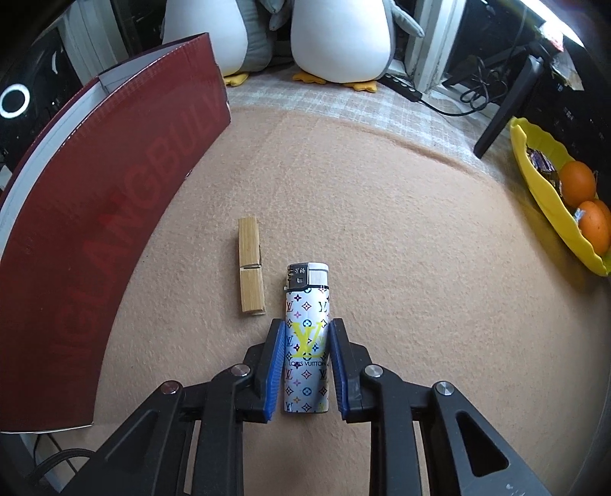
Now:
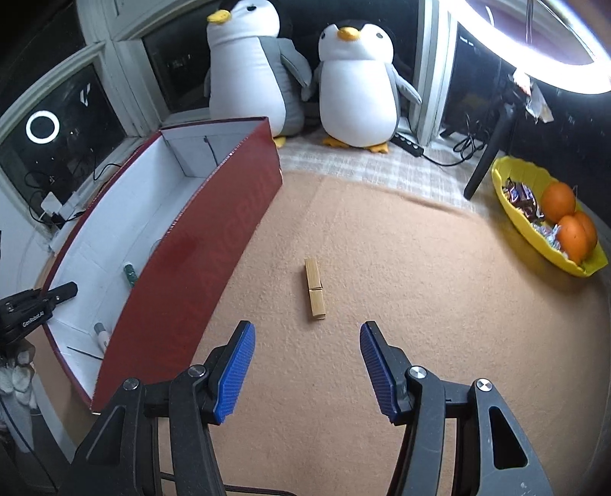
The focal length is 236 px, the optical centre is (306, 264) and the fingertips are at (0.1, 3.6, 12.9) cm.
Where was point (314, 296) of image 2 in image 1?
[247, 279]
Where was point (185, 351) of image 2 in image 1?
[86, 353]
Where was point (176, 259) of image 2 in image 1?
[50, 231]
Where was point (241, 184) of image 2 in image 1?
[156, 115]
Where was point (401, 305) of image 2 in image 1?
[389, 298]
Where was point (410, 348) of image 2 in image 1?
[398, 365]
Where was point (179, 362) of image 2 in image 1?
[84, 366]
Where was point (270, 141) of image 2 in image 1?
[211, 62]
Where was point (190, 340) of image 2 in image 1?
[92, 338]
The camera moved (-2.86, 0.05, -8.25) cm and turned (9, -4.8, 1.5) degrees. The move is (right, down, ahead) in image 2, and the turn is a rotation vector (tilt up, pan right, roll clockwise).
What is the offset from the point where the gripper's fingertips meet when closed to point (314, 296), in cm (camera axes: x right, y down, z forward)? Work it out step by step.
Same point in image 1: (247, 279)
Lens distortion: small
Without the rotation = (247, 279) rotated by (-9, 4.8, -1.5) degrees = (267, 318)
Shift in x = 267 − 314 = -47 px
Pixels from centre = 267 − 306 = -39 px
Depth = (focal length × move right − pixels from centre × move ahead) ÷ shift = (236 × (-2.86) − (-39) × (-8.25)) ÷ (-47) = (-674.96 − 321.75) ÷ (-47) = -996.71 ÷ (-47) = 21.2 cm
Right of the camera = (x − centre x) × depth ÷ focal length = (314 − 306) × 21.2 ÷ 236 = 0.7 cm
Down from the camera = (y − centre y) × depth ÷ focal length = (296 − 264) × 21.2 ÷ 236 = 2.9 cm
From the fingertips = (right, down, depth) − fingertips = (0.7, 2.9, 21.2) − (0.1, 3.6, 12.9) = (0.6, -0.7, 8.3) cm
Between the fingers? no
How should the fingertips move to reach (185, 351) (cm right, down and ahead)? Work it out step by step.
Same point in image 1: (86, 353)
Lens distortion: too large to triangulate
Depth by eye ≈ 18.5 cm
Right of the camera ≈ -11.1 cm
Down from the camera ≈ 8.0 cm
From the fingertips = (right, down, depth) − fingertips = (-11.1, 8.0, 18.5) − (0.1, 3.6, 12.9) = (-11.2, 4.4, 5.6) cm
Between the fingers? no
